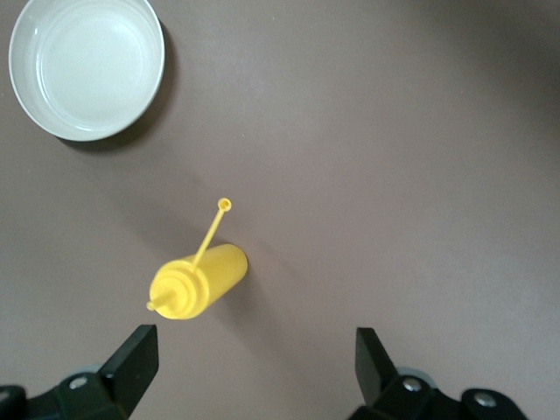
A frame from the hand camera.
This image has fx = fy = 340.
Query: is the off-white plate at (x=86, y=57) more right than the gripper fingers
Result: nope
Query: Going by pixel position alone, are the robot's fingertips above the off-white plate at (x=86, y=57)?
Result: Nope.
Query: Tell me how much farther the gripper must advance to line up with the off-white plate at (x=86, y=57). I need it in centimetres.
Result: In the pointing direction, the distance still to close between the jaws and the off-white plate at (x=86, y=57) is 28.3 cm.
